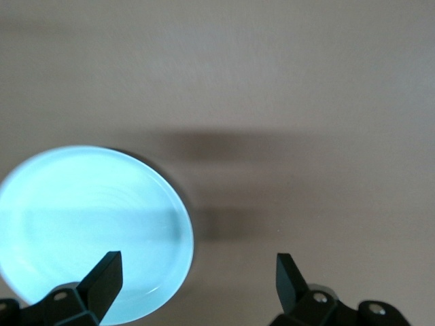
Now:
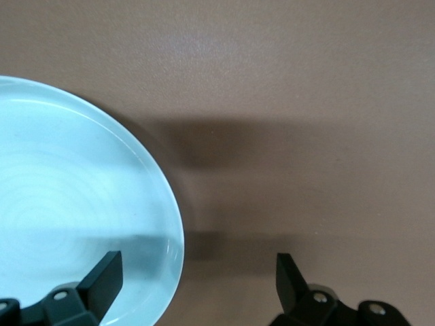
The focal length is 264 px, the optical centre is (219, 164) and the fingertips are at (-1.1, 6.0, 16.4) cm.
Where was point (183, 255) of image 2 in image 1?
[193, 234]
